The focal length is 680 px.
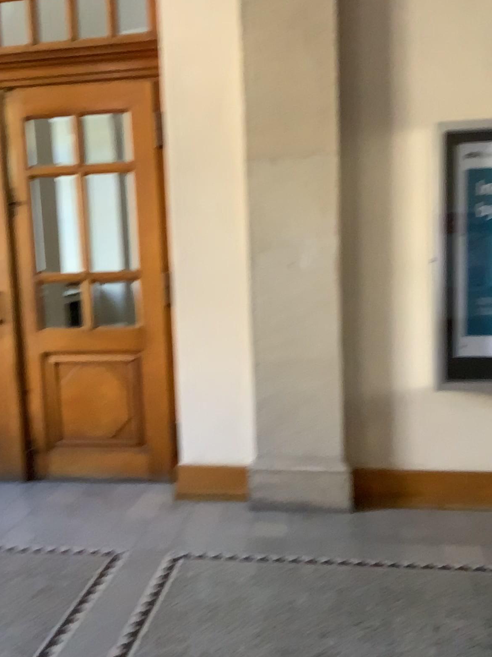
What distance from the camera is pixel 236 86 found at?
3823 millimetres

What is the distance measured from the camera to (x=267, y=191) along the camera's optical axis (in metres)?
3.87

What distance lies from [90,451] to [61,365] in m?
0.62

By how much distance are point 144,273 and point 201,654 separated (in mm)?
2416

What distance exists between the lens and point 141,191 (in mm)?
4362

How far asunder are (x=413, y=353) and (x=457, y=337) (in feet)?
0.86

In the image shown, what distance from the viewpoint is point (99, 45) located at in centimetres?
425

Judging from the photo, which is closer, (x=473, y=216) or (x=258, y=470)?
(x=473, y=216)

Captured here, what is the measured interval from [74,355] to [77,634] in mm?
2078

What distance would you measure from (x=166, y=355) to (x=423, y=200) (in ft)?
6.17

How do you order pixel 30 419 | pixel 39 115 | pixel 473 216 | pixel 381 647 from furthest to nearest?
pixel 30 419, pixel 39 115, pixel 473 216, pixel 381 647

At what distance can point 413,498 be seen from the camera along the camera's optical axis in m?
4.09

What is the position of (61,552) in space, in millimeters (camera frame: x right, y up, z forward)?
(-974, -1185, 3612)

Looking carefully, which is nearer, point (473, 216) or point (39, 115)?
point (473, 216)

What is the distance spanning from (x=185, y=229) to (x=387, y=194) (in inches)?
47.8

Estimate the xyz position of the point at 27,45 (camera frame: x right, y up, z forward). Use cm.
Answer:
(-141, 182, 431)

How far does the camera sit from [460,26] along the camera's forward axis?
3.71 meters

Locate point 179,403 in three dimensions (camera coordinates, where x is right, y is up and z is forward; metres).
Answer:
(-0.42, -0.47, 4.25)

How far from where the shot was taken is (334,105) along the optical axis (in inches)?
152

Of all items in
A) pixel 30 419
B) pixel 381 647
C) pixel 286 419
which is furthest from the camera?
pixel 30 419

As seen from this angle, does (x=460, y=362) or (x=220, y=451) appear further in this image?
(x=220, y=451)

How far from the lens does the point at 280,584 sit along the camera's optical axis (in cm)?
322

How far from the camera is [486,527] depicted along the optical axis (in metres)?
3.80
